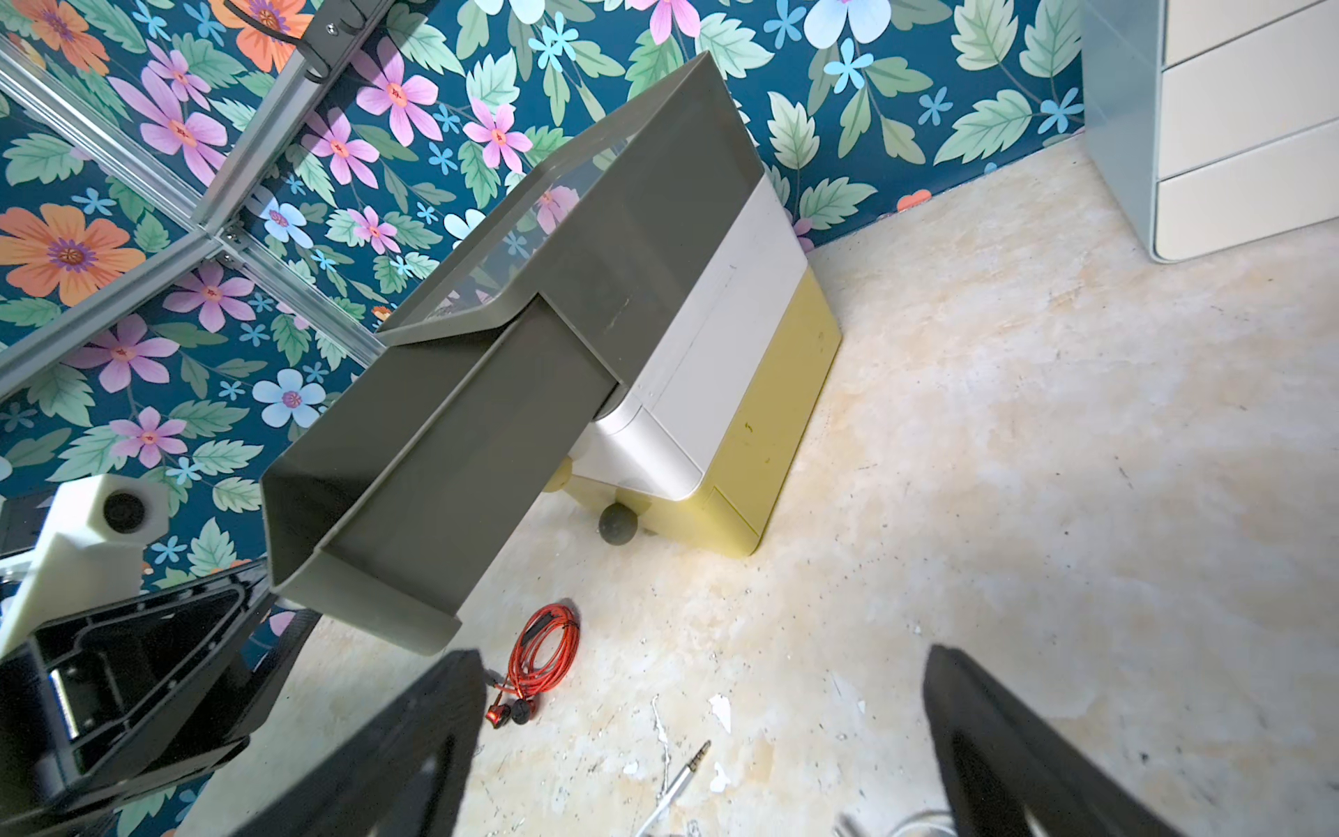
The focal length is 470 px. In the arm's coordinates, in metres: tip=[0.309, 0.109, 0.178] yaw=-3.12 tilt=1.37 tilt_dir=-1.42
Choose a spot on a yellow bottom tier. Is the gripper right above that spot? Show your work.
Yellow bottom tier: at (718, 521)
Going straight down, the gripper lands at: (923, 836)
Error right in the picture ≈ -0.059 m
Error up in the picture ≈ 0.135 m
Picture right, in the arm's axes = (cos(yaw), sin(yaw)) = (cos(-3.12), sin(-3.12)) = (-1.000, -0.022)
Picture up, in the arm's axes = (-sin(yaw), cos(yaw)) = (0.022, -1.000)
Move = error right · picture right + error up · picture up = -0.059 · (-1.000, -0.022) + 0.135 · (0.022, -1.000) = (0.062, -0.134) m
Goal = tip + move = (0.309, 0.109) + (0.062, -0.134) = (0.371, -0.025) m
Distance to move = √(0.062² + (-0.134)²) = 0.148 m
Lined up (within 0.02 m)? 0.148 ≥ 0.02, so no
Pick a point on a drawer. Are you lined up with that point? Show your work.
Drawer: at (1238, 210)
Going straight down, the gripper lands at: (923, 836)
Error right in the picture ≈ 0.250 m
Error up in the picture ≈ 0.215 m
Picture right, in the arm's axes = (cos(yaw), sin(yaw)) = (cos(-3.12), sin(-3.12)) = (-1.000, -0.022)
Picture up, in the arm's axes = (-sin(yaw), cos(yaw)) = (0.022, -1.000)
Move = error right · picture right + error up · picture up = 0.250 · (-1.000, -0.022) + 0.215 · (0.022, -1.000) = (-0.245, -0.221) m
Goal = tip + move = (0.309, 0.109) + (-0.245, -0.221) = (0.064, -0.112) m
Distance to move = √((-0.245)² + (-0.221)²) = 0.330 m
Lined up (within 0.02 m)? 0.330 ≥ 0.02, so no
